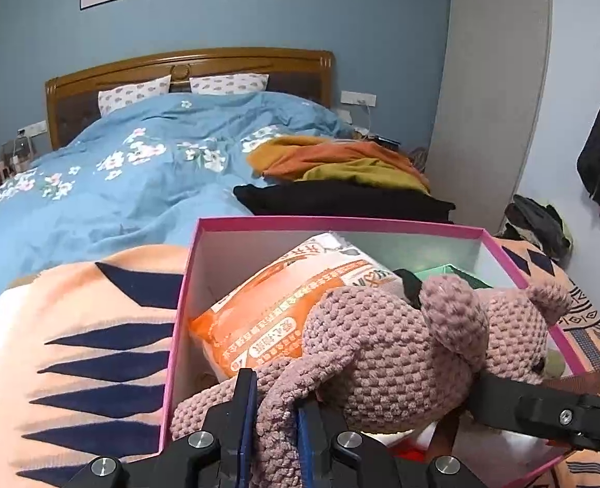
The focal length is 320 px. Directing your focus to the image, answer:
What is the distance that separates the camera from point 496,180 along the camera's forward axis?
1649mm

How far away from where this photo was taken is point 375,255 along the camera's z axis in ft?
1.013

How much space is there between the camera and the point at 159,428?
0.205 meters

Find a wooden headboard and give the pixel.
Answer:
(191, 67)

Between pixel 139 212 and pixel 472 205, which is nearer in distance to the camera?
pixel 139 212

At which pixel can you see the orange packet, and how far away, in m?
[274,306], 0.171 m

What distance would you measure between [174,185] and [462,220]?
1.853 metres

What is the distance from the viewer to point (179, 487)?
0.163 feet

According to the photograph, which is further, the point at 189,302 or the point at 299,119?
the point at 299,119

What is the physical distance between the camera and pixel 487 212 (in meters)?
1.750

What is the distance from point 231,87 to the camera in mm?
1557

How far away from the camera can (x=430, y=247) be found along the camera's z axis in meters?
0.312

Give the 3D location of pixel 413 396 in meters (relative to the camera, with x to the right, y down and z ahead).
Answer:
(0.039, 0.049, 0.094)

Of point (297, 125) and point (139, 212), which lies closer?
point (139, 212)

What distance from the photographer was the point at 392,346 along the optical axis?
0.099 m

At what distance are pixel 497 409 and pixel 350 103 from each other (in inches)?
85.76

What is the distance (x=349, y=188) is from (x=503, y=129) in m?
1.433

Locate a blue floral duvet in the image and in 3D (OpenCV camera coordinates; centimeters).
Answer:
(108, 181), at (-54.9, -20.5, 80.3)

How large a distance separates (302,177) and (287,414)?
0.814m

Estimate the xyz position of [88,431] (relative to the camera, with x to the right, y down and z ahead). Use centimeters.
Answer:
(-17.6, 14.9, 18.9)

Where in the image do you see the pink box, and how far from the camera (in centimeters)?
(221, 228), 27.0 centimeters
